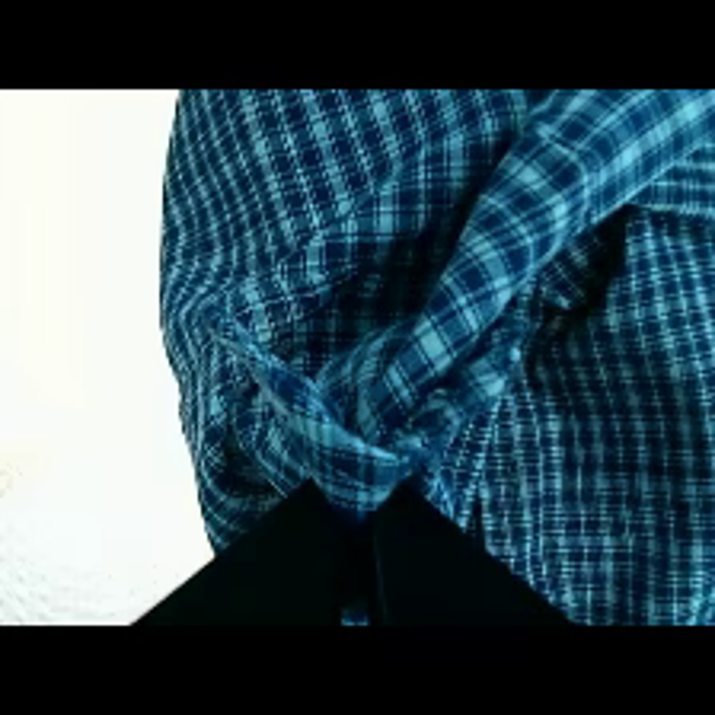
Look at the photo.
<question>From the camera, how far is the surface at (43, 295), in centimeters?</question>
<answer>Depth: 31.8cm.</answer>
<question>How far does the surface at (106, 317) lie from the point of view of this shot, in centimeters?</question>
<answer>32.4cm from the camera.</answer>
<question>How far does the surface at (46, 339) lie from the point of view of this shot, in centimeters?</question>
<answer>Close to 32.1cm.</answer>
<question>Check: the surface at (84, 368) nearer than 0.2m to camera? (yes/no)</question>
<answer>no</answer>
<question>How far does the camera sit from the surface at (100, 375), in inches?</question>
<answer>About 12.8in.</answer>
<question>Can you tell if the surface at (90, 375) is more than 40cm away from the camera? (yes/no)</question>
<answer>no</answer>
